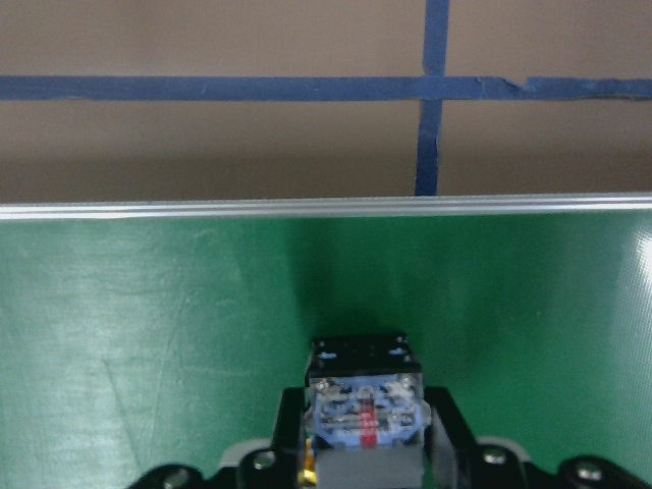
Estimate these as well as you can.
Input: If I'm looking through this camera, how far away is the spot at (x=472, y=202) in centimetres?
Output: I'd say 15 centimeters.
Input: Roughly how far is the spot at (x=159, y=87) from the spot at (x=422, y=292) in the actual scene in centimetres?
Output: Looks like 14 centimeters.
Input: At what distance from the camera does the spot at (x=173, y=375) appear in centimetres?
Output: The spot at (x=173, y=375) sits about 16 centimeters away.
